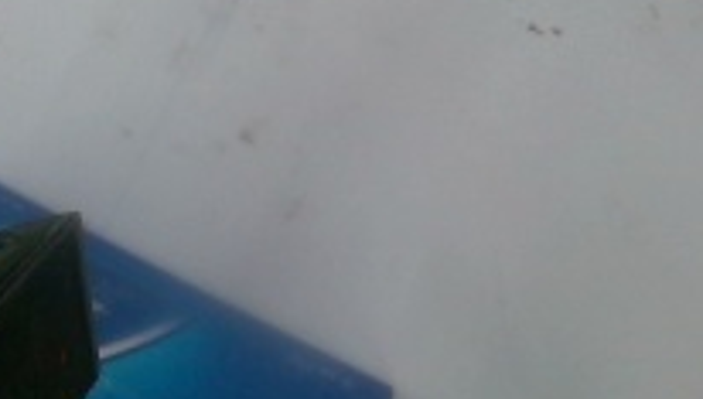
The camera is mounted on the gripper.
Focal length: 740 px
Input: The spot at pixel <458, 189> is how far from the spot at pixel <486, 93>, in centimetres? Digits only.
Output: 4.6
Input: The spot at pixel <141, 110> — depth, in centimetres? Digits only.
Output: 35.3
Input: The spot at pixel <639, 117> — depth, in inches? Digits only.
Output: 13.5
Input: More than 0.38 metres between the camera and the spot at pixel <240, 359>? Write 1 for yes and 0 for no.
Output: 0
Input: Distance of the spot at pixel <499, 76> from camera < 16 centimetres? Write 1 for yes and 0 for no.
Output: 0
